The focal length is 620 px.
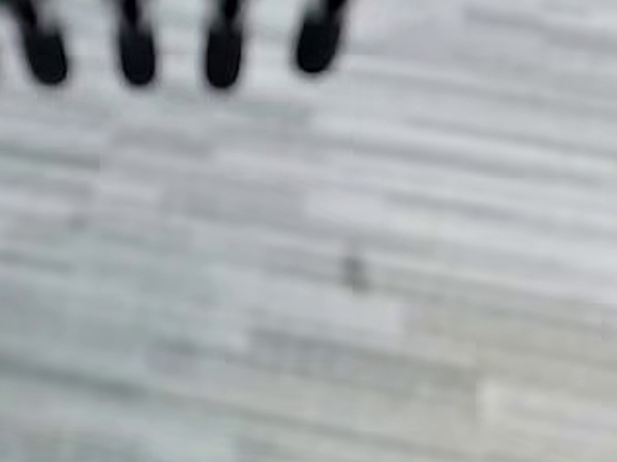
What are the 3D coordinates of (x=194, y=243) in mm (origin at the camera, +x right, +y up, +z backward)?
(-121, -14, -657)

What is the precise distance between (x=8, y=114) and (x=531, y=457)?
0.649 meters

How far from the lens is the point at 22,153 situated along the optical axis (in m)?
0.653

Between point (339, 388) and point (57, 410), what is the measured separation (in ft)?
0.886

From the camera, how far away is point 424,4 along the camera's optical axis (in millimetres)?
861

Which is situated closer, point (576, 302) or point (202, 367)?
point (202, 367)

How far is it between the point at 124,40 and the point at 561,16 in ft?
2.864

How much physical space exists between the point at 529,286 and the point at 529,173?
0.143 m

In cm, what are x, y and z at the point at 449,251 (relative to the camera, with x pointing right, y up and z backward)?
(15.0, -2.0, -71.6)

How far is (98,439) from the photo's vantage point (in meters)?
0.562

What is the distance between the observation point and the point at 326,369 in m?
0.634

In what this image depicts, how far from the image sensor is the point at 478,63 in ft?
2.739

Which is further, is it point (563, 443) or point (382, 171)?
point (382, 171)

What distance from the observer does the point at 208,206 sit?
67.7 cm

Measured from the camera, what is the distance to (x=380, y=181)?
0.736 metres

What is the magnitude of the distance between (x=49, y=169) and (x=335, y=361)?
369 mm

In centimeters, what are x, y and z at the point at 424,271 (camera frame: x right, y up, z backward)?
(12.0, -4.1, -69.9)

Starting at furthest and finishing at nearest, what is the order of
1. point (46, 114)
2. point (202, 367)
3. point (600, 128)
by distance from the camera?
point (600, 128), point (46, 114), point (202, 367)

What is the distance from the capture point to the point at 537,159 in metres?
0.790

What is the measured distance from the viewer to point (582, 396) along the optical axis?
26.77 inches

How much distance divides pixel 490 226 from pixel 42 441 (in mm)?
521

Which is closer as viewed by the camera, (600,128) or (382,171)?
(382,171)

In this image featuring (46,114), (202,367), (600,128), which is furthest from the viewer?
(600,128)
